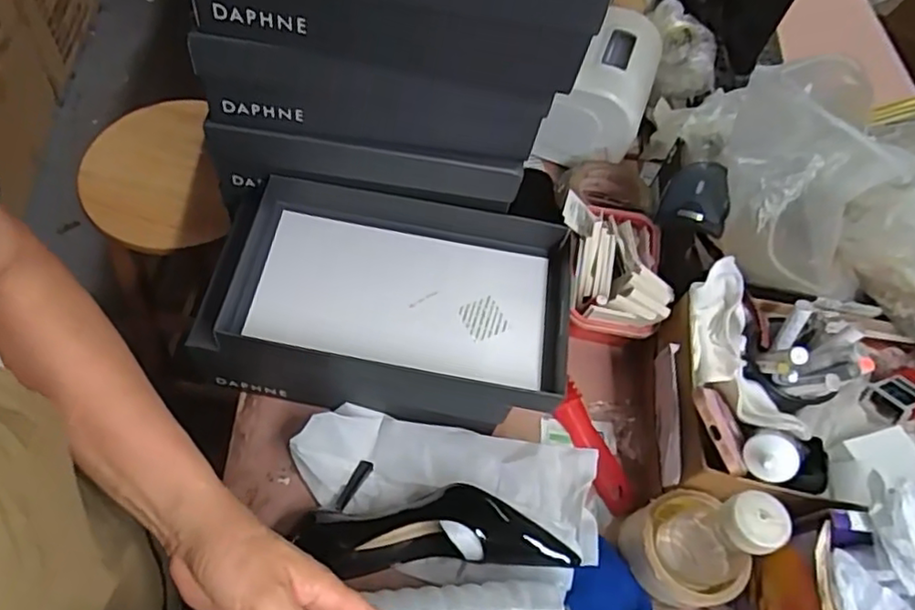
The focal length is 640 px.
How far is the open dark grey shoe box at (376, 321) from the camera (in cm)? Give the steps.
Opposite edges: (211, 279), (567, 338)
Actual size across the view ≈ 36.0 cm
Apparent size = sqrt((567 - 211)^2 + (338 - 279)^2) = 361 px
Distance from the camera = focal length * actual size / apparent size = 640 * 36.0 / 361 = 63.8 cm
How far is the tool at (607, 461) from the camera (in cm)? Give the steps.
Opposite edges: (563, 397), (628, 512)
Actual size across the view ≈ 13.2 cm
Apparent size = sqrt((628 - 563)^2 + (512 - 397)^2) = 132 px
Distance from the camera = focal length * actual size / apparent size = 640 * 13.2 / 132 = 64.0 cm
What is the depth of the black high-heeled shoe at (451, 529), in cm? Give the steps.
Opposite edges: (291, 541), (543, 527)
Actual size across the view ≈ 22.3 cm
Apparent size = sqrt((543 - 291)^2 + (541 - 527)^2) = 252 px
Distance from the camera = focal length * actual size / apparent size = 640 * 22.3 / 252 = 56.6 cm
